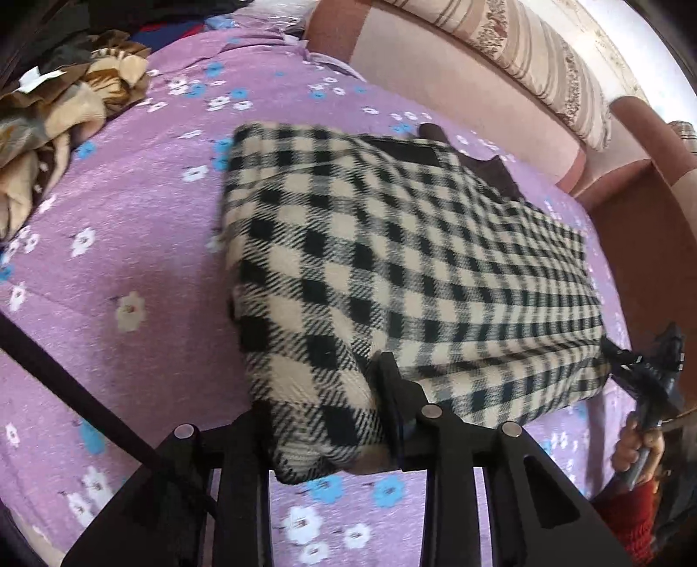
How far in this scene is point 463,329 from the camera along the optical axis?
0.551 ft

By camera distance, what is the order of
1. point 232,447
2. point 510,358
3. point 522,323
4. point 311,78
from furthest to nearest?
point 311,78 > point 522,323 > point 510,358 > point 232,447

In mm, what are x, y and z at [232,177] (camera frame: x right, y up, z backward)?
(-87, 87, -178)

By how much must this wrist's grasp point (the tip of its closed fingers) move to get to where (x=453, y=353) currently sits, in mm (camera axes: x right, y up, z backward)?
(71, -6, -33)

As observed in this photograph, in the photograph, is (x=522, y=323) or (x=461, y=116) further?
(x=461, y=116)

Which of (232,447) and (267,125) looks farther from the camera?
(267,125)

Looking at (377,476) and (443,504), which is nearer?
(443,504)

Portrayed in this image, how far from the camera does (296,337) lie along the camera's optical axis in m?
0.10

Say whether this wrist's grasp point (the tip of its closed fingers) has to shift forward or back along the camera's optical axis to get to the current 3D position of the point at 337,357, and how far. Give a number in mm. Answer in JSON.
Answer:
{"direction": "back", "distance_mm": 30}

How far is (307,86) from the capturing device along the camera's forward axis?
0.30 metres

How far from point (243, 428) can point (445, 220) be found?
0.20 meters

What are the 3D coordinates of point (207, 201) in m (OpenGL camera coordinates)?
(-0.106, 0.068, -0.176)

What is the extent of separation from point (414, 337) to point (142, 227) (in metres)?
0.20

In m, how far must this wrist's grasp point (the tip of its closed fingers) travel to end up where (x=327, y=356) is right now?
0.03

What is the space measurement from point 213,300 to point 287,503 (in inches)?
5.08

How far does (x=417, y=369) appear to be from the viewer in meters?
0.15

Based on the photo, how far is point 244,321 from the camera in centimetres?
10.3

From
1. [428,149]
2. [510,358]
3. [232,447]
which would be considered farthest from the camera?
[428,149]

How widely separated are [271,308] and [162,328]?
85 mm

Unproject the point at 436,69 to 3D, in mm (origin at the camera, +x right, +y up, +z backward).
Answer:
(176, 434, -368)

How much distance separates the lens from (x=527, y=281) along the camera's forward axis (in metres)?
0.21

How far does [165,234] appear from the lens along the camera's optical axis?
15.4cm

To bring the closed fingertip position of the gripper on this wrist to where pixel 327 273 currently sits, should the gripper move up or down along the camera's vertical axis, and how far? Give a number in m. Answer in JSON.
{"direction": "up", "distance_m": 0.043}

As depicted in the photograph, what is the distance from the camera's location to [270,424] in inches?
3.10

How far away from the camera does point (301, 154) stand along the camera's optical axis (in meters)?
0.19

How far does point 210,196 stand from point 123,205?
0.251ft

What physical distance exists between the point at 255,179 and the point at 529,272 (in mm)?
261
